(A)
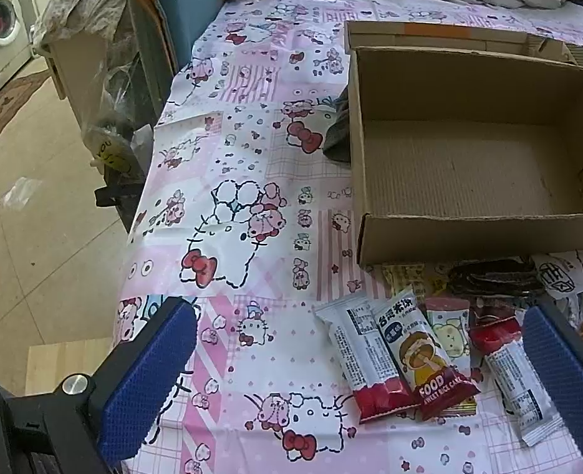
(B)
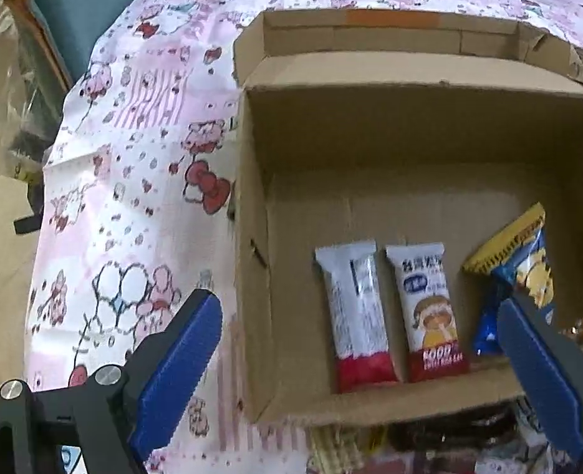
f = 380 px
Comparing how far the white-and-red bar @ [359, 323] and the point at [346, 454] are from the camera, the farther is the white-and-red bar @ [359, 323].
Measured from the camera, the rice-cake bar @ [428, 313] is 25.0 centimetres away.
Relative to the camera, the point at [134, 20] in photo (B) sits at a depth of 51.7 centimetres.
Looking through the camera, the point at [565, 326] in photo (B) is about 24.4 centimetres away.
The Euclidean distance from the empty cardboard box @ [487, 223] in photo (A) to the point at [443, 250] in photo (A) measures 5.6 centimetres.
